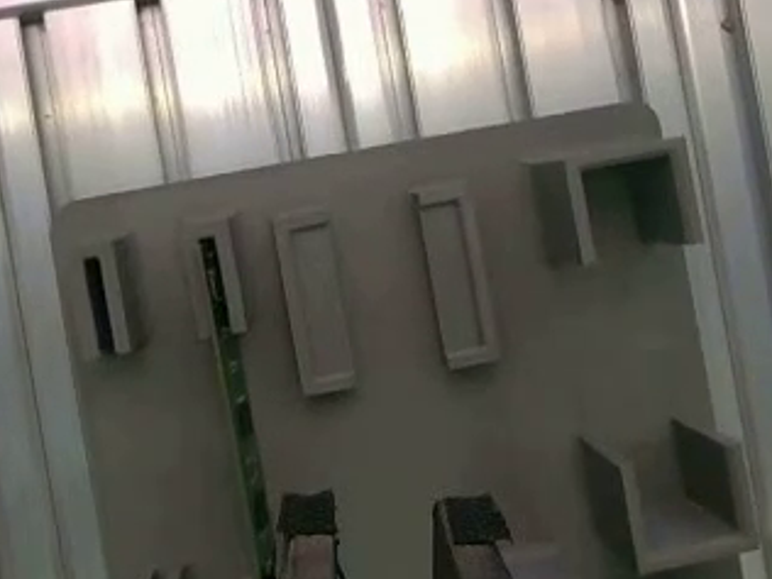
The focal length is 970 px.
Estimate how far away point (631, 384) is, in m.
0.323
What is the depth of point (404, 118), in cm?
33.2
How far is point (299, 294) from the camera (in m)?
0.309
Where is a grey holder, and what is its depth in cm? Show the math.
Location: (668, 497)
Opposite edges: (594, 510), (745, 481)
Span in pixels = √((745 - 594)² + (510 - 481)²) = 154 px
Real span ≈ 4.8 cm
Depth = focal length · real span / span in pixels = 970 · 4.8 / 154 = 30.2 cm
